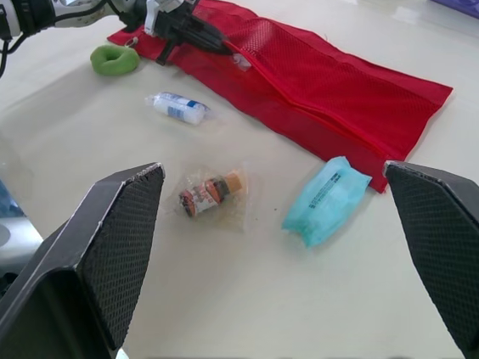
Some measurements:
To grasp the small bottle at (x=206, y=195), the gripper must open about 2.7 centimetres.
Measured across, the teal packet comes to 5.1 centimetres.
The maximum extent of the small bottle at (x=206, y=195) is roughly 6.5 centimetres.
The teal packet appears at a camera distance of 30.6 centimetres.
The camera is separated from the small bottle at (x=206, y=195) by 33.7 centimetres.
